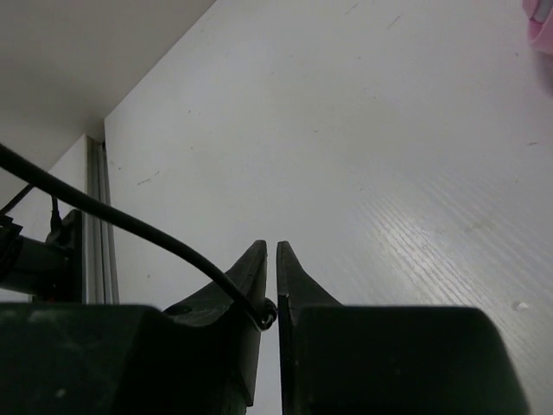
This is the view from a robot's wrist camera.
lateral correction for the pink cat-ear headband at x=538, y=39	Right
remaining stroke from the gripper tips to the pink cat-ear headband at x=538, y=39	10.1 cm
